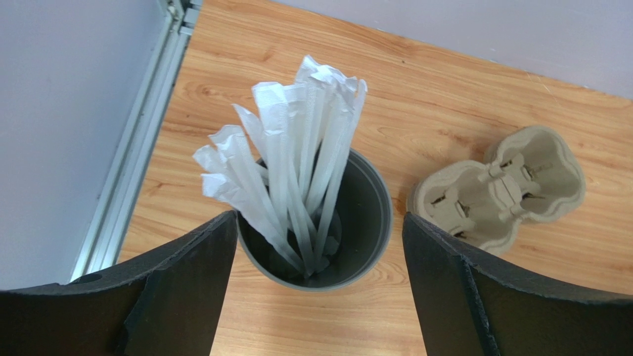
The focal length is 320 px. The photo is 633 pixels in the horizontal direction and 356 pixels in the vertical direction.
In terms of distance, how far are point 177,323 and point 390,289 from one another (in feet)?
1.032

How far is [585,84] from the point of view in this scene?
47.9 cm

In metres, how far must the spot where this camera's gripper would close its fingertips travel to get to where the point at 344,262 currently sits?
0.161

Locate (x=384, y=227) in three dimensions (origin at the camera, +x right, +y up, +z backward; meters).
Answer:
(0.046, -0.033, -0.231)

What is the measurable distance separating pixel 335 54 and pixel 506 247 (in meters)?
0.309

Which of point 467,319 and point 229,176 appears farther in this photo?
point 229,176

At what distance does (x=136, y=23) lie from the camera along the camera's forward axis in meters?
0.379

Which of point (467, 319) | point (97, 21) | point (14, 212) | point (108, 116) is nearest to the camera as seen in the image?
point (467, 319)

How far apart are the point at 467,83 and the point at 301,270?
0.346 metres

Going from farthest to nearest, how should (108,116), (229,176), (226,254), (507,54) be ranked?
(507,54) > (108,116) > (229,176) > (226,254)

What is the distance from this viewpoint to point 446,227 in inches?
14.57

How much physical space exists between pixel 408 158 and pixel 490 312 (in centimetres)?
34.9

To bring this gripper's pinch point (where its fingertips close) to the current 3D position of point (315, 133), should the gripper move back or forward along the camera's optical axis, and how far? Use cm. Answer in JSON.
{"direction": "forward", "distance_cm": 5.0}

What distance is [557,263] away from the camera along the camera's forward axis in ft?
1.339

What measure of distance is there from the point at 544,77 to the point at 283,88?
1.586 feet

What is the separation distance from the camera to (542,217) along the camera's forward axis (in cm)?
34.6

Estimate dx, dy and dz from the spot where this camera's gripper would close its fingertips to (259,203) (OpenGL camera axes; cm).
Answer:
(-3.5, 0.6, -3.6)

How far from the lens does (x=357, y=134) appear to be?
0.405m

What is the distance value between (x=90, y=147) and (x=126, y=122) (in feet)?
0.248

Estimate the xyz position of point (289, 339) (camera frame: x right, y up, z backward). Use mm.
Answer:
(-33, -166, -336)

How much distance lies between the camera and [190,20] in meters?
0.423

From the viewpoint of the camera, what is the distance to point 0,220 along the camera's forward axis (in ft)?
0.817

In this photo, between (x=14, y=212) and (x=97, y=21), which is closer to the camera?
(x=14, y=212)

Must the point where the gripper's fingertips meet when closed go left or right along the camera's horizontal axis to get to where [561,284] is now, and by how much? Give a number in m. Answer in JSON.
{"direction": "right", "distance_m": 0.055}

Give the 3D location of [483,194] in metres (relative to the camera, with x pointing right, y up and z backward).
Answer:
(0.179, -0.015, -0.353)

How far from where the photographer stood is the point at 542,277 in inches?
3.06

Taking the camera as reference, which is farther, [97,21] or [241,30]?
[241,30]
